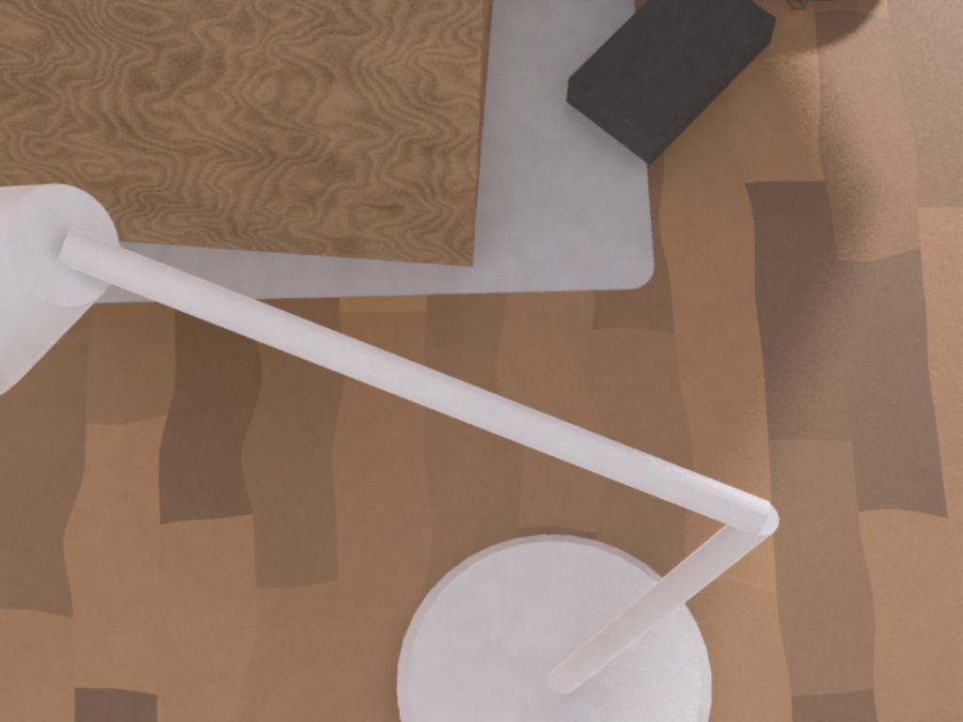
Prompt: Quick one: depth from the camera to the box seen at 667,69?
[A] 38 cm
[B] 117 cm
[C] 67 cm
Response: [B]

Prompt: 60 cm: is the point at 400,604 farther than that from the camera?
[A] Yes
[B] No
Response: [A]

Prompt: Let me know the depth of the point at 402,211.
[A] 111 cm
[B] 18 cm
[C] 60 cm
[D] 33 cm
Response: [A]

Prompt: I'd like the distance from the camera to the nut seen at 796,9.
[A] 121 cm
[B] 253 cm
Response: [A]

